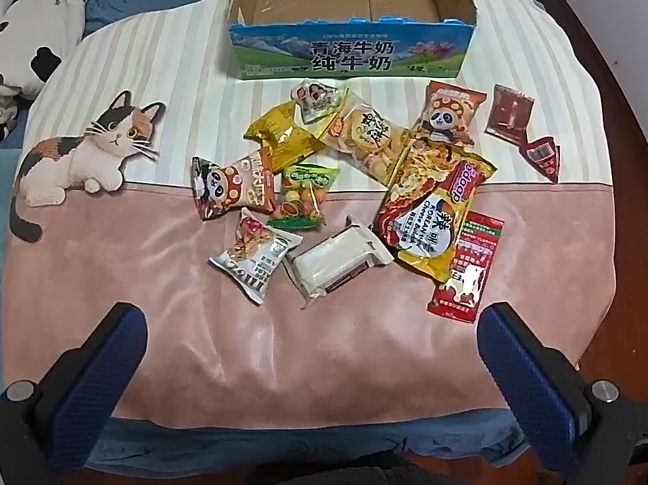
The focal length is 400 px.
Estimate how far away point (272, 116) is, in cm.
50.2
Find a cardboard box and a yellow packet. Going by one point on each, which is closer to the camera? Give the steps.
Cardboard box: pixel (324, 3), depth ≈ 62.4 cm
Yellow packet: pixel (291, 142), depth ≈ 49.4 cm
Depths: 49.4 < 62.4
Answer: yellow packet
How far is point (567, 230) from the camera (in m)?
0.457
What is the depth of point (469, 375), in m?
0.418
